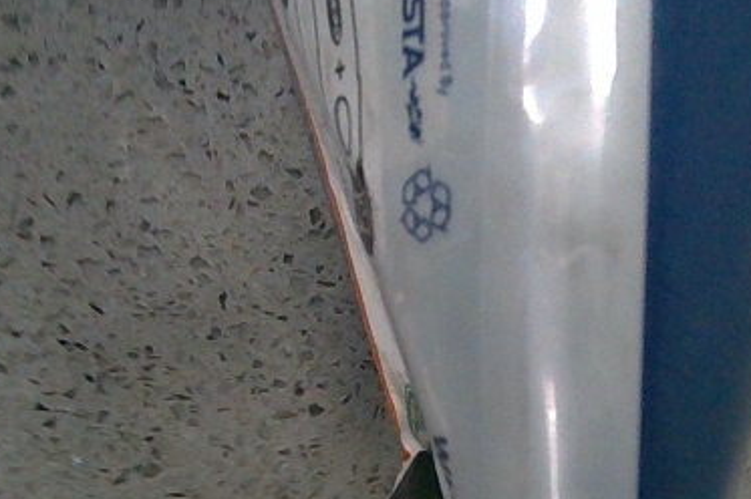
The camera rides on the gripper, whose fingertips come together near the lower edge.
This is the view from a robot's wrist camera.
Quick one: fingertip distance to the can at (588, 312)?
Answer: 50 millimeters
